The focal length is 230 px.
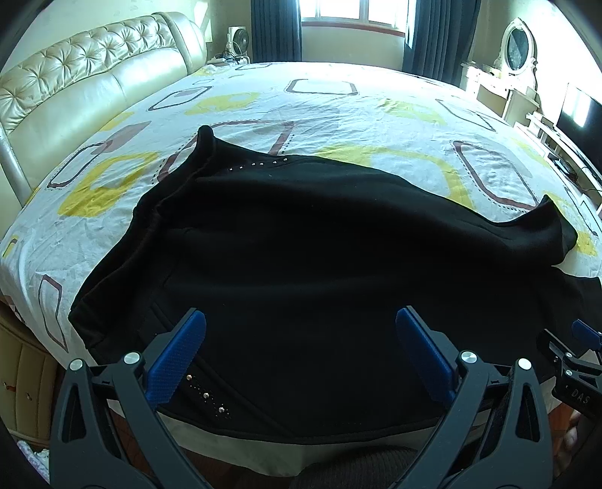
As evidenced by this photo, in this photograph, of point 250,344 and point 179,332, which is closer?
point 179,332

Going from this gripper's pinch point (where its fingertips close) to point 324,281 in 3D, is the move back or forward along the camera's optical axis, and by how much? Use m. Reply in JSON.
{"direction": "forward", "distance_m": 0.065}

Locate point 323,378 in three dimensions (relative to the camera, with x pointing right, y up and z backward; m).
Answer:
(0.016, -0.097, -0.146)

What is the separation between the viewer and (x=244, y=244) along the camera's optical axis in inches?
8.55

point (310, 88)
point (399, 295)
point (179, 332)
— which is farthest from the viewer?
point (310, 88)

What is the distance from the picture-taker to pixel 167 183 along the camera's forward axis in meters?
0.234

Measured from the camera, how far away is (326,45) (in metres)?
2.125

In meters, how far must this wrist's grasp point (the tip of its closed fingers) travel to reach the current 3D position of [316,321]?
0.051

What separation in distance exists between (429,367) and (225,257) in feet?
0.618

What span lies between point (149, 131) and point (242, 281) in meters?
0.584

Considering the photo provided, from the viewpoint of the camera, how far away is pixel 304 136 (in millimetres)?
390

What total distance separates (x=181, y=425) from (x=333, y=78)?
107.9 cm

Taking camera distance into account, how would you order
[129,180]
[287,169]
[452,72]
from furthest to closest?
[452,72]
[129,180]
[287,169]

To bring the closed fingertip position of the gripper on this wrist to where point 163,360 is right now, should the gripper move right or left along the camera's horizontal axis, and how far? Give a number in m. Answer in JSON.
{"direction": "left", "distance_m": 0.050}

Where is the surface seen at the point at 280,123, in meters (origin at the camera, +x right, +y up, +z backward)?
(-0.043, 0.250, -0.435)

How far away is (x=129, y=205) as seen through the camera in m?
0.286

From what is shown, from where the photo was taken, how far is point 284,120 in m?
0.446

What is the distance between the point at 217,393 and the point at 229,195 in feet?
0.650

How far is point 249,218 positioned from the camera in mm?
234

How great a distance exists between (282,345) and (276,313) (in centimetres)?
2.6

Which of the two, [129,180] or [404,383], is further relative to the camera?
[129,180]

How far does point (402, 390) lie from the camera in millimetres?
135

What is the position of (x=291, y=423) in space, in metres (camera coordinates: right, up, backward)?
(-0.007, -0.125, -0.125)

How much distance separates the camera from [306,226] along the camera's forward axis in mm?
223

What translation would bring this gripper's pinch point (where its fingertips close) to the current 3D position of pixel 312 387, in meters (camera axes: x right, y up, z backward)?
(0.009, -0.068, -0.011)

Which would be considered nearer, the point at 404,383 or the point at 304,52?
the point at 404,383

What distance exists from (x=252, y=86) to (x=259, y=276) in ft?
2.592
